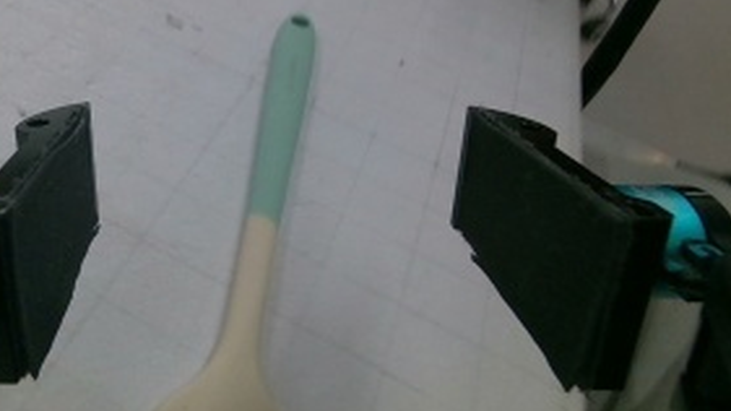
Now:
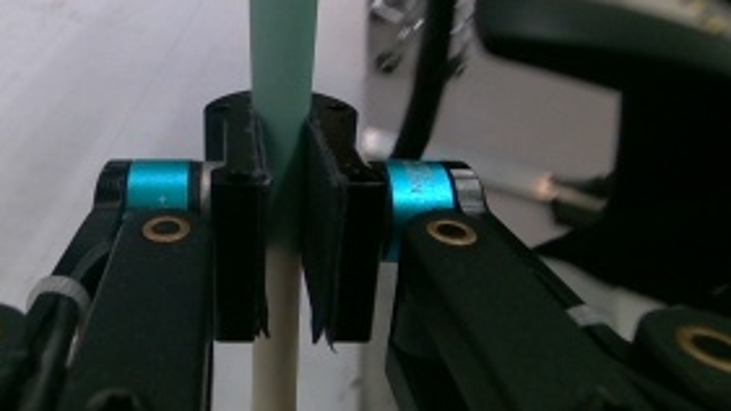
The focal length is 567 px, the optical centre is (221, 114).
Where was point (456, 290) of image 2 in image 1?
on the gripper
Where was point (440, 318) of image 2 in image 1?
on the gripper
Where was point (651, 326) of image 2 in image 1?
on the gripper
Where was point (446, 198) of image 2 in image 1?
on the gripper
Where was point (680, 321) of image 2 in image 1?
on the gripper
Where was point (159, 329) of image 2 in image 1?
on the gripper
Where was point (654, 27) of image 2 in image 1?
out of view
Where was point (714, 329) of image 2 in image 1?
on the gripper
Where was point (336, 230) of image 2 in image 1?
on the gripper
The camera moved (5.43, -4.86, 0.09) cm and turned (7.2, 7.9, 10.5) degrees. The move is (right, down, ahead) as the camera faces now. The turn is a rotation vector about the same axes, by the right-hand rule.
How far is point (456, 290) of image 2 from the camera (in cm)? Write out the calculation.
Same point in image 1: it moves with the camera, so can't triangulate
Depth ≈ 6.1 cm
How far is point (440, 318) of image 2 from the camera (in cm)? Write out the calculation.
Same point in image 1: it moves with the camera, so can't triangulate
Depth ≈ 6.2 cm
